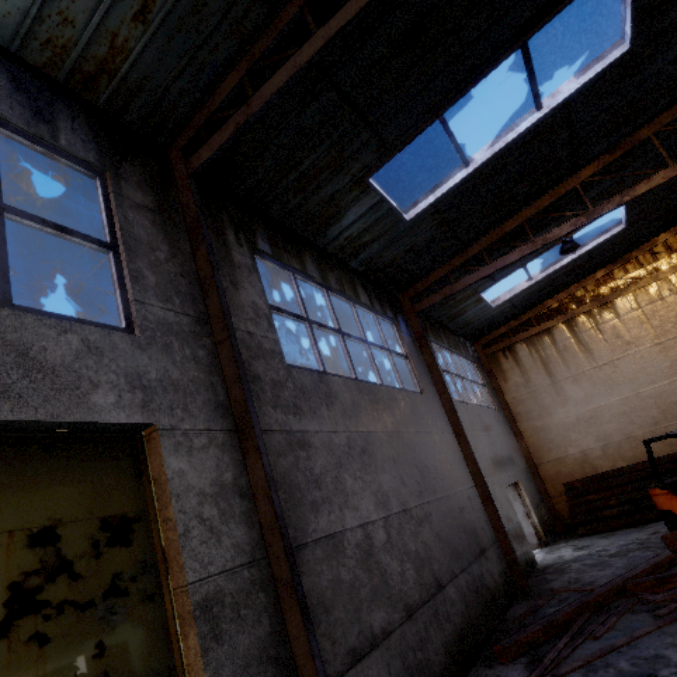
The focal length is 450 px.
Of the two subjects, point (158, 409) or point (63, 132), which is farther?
point (63, 132)

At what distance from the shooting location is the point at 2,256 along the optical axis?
136 inches

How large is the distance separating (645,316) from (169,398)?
1802 cm

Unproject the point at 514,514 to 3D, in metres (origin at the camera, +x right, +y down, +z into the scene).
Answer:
(4.95, 5.06, 12.90)

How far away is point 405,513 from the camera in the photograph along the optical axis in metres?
7.20

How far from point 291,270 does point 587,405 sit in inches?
562

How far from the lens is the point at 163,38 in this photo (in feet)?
16.8

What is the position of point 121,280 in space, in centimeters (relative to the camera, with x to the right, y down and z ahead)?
(-221, -58, 443)

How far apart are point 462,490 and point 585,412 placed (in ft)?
31.8

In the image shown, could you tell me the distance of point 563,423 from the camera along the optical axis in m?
17.7

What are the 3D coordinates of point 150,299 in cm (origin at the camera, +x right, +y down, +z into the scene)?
(-196, -39, 457)

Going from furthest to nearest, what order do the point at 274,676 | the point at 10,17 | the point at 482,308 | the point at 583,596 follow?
1. the point at 482,308
2. the point at 583,596
3. the point at 10,17
4. the point at 274,676

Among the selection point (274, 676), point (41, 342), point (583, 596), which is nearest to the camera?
point (41, 342)

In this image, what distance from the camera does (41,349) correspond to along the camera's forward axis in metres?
3.28

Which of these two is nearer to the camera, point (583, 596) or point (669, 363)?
point (583, 596)

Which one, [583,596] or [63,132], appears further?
[583,596]

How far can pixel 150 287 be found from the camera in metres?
4.65

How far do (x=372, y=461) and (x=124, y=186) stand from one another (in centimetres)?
515

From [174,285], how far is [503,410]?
16.4 m

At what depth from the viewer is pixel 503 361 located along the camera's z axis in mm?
19205

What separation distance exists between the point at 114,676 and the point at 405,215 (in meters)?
9.13

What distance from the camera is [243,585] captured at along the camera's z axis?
12.6 feet

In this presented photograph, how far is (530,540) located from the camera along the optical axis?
14.9 m
